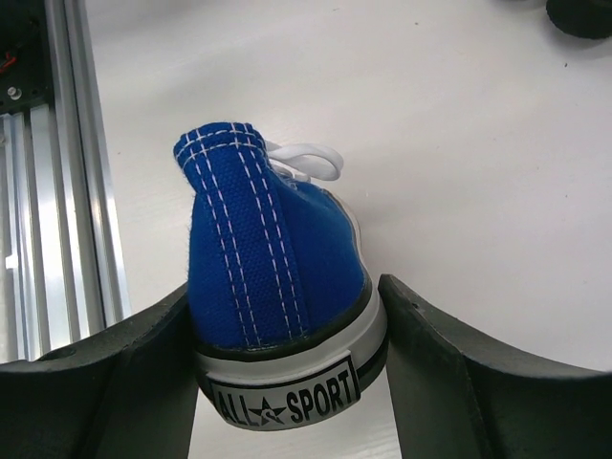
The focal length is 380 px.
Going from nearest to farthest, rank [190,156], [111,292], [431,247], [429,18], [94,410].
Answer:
[94,410], [190,156], [431,247], [111,292], [429,18]

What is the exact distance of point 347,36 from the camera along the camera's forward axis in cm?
38.3

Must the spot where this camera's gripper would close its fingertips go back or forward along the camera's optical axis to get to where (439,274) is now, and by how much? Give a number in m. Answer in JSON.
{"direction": "forward", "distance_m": 0.162}

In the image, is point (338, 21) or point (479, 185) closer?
point (479, 185)

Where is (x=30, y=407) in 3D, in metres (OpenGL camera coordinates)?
(-0.036, -0.023, -0.049)

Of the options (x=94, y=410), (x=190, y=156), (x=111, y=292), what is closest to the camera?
(x=94, y=410)

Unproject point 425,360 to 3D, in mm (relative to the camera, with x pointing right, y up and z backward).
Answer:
(29, -31, -90)

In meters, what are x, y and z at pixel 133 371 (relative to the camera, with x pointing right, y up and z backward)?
(-0.034, -0.028, -0.074)

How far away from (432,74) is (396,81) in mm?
35

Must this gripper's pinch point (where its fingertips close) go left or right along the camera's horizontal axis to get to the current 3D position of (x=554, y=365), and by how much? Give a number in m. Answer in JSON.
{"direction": "right", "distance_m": 0.049}

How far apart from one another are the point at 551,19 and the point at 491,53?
51 millimetres

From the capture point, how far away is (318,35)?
1.275 feet

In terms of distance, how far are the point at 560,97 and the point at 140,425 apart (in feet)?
1.334

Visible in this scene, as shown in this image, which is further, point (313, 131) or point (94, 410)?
point (313, 131)

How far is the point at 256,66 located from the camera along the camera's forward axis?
0.388 metres

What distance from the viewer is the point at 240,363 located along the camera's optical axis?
0.095m

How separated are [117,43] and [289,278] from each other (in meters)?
0.453

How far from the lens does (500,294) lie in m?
0.301

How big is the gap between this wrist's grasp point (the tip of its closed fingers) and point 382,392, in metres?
0.191

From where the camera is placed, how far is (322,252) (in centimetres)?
9.8

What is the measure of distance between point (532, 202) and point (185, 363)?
31.6cm

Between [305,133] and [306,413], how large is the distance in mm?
300

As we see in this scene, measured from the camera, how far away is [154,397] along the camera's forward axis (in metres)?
0.084

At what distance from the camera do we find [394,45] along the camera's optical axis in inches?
14.71

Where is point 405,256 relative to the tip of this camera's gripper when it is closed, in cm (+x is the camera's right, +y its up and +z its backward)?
(8.9, 0.0, -17.0)

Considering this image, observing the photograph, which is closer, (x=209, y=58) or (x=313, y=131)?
(x=313, y=131)

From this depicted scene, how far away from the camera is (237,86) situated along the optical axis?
0.385 m
